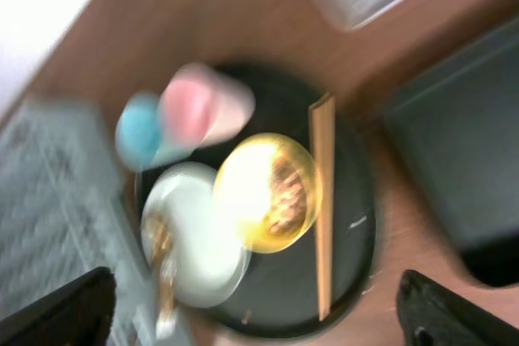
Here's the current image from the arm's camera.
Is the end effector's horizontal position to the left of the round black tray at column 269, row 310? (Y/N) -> Y.
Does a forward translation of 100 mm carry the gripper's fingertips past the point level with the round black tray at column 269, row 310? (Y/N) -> N.
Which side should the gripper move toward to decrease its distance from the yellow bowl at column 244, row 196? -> left
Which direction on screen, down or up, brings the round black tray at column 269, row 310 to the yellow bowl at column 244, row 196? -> up
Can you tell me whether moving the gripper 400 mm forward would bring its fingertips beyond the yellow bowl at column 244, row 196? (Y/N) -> Y.
